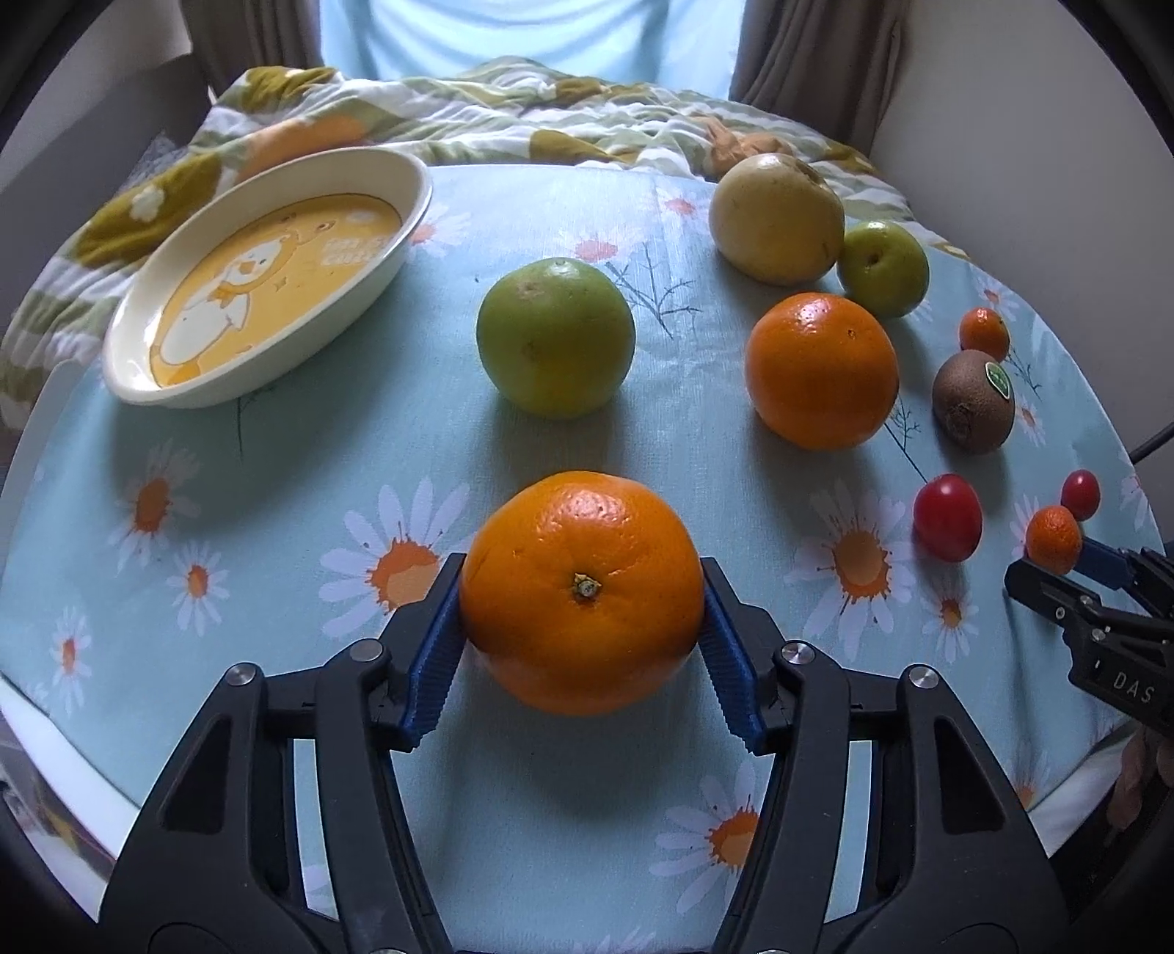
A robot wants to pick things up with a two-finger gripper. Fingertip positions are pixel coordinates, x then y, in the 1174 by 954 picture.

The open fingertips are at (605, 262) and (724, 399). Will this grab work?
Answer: No

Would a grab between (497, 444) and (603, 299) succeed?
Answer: Yes

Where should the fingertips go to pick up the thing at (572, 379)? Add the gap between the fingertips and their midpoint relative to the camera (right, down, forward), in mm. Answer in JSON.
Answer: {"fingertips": [[450, 363], [661, 363]], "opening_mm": 73, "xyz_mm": [-10, -30, 152]}

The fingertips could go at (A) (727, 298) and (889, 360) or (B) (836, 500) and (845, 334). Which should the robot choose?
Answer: B

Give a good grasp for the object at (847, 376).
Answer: [[715, 349], [895, 424]]

